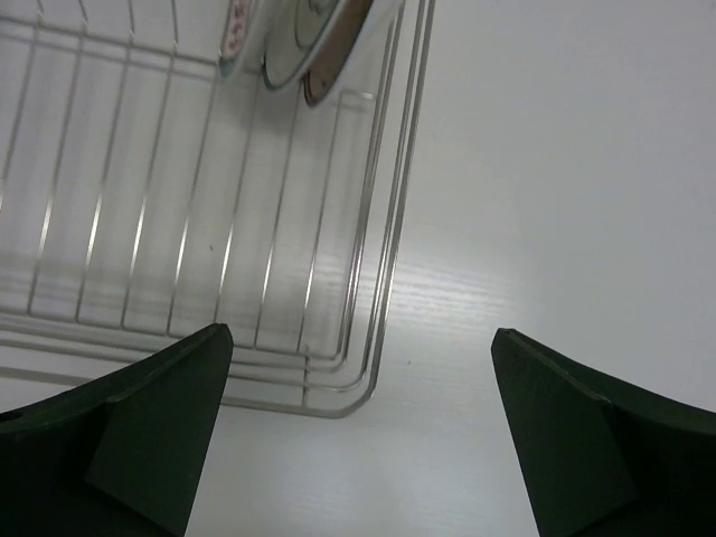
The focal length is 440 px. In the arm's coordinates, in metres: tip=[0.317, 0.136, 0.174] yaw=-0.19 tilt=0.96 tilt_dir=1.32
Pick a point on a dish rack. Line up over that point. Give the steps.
Dish rack: pixel (177, 200)
Spot straight below the gripper: (338, 327)
Gap right in the image ≈ -0.119 m
Gap up in the image ≈ 0.094 m
Image right, in the arm's axes = (cos(yaw), sin(yaw)) = (cos(-0.19), sin(-0.19)) = (0.982, -0.189)
Image up, in the arm's axes = (-sin(yaw), cos(yaw)) = (0.189, 0.982)
Move = gap right * image right + gap up * image up = -0.119 * (0.982, -0.189) + 0.094 * (0.189, 0.982) = (-0.099, 0.115) m
New position = tip + move = (0.317, 0.136) + (-0.099, 0.115) = (0.218, 0.251) m
Length of the move = sqrt((-0.099)^2 + 0.115^2) = 0.152 m
Already lined up (within 0.02 m)? 0.152 >= 0.02, so no
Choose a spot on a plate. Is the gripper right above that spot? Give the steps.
Plate: pixel (304, 22)
Spot straight below the gripper: (338, 327)
Gap right in the image ≈ -0.022 m
Gap up in the image ≈ 0.180 m
Image right, in the arm's axes = (cos(yaw), sin(yaw)) = (cos(-0.19), sin(-0.19)) = (0.982, -0.189)
Image up, in the arm's axes = (-sin(yaw), cos(yaw)) = (0.189, 0.982)
Move = gap right * image right + gap up * image up = -0.022 * (0.982, -0.189) + 0.180 * (0.189, 0.982) = (0.012, 0.181) m
New position = tip + move = (0.317, 0.136) + (0.012, 0.181) = (0.329, 0.317) m
Length of the move = sqrt(0.012^2 + 0.181^2) = 0.181 m
Lined up (within 0.02 m)? 0.181 >= 0.02, so no
